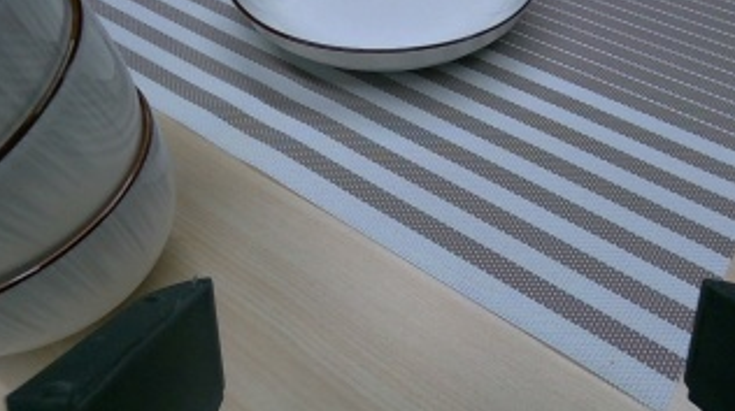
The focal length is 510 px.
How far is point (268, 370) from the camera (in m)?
0.189
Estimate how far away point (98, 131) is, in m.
0.140
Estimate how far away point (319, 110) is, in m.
0.268
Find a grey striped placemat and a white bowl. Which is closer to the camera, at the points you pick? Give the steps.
Grey striped placemat: pixel (552, 163), depth ≈ 24.7 cm
White bowl: pixel (366, 26), depth ≈ 29.8 cm
Depths: 24.7 < 29.8
Closer to the camera: grey striped placemat
